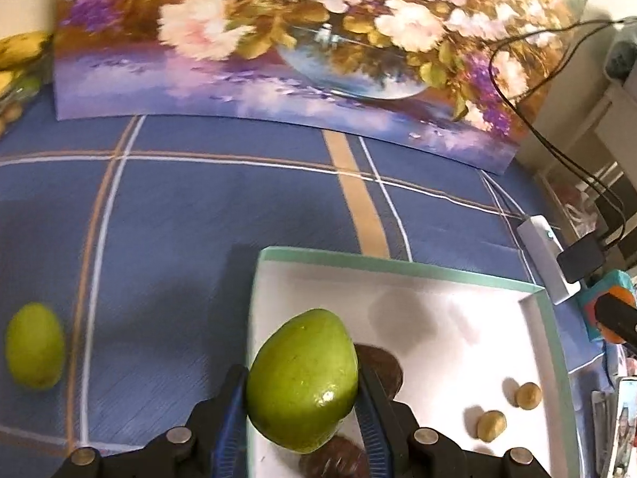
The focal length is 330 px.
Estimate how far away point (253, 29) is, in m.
0.229
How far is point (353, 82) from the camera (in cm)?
28.6
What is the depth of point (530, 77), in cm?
27.8
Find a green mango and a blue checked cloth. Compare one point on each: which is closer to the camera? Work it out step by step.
Green mango: pixel (301, 380), depth ≈ 9.8 cm
Blue checked cloth: pixel (163, 209), depth ≈ 22.4 cm
Depths: 9.8 < 22.4
Closer to the camera: green mango
